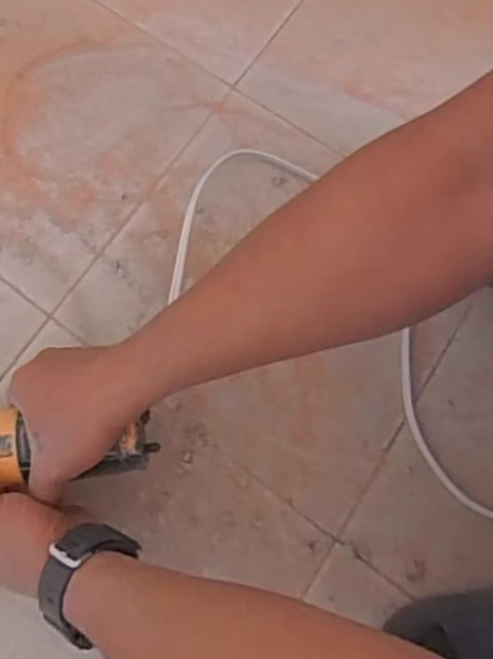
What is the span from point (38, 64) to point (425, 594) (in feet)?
1.953

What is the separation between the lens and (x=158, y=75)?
25.45 inches

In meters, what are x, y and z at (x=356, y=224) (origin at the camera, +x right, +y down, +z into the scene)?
(0.053, -0.057, 0.340)

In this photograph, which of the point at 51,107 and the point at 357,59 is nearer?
the point at 51,107

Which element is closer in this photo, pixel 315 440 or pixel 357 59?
pixel 315 440

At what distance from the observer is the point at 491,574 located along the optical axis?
61.3cm

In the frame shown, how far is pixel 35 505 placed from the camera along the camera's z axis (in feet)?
1.483

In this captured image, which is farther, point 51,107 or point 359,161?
point 51,107

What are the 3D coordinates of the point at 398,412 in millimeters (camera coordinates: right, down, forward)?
(123, 62, 622)

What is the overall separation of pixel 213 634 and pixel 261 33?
577 mm

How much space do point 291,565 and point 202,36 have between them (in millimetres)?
512

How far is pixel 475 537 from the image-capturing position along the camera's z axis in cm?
61.4

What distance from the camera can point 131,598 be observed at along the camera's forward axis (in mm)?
369

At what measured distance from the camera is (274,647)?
0.308m

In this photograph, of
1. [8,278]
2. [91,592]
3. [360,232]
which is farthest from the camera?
[8,278]

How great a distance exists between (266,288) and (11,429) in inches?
9.05

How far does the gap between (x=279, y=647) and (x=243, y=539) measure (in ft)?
0.898

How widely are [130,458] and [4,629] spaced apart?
0.188 m

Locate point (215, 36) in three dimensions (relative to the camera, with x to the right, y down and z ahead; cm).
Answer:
(-3.2, -32.1, 66.4)

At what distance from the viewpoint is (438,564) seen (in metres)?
0.608

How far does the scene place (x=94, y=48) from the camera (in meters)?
0.643

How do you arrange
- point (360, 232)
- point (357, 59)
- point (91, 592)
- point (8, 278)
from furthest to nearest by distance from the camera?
point (357, 59) > point (8, 278) > point (91, 592) > point (360, 232)

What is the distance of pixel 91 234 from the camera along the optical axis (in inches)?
23.61
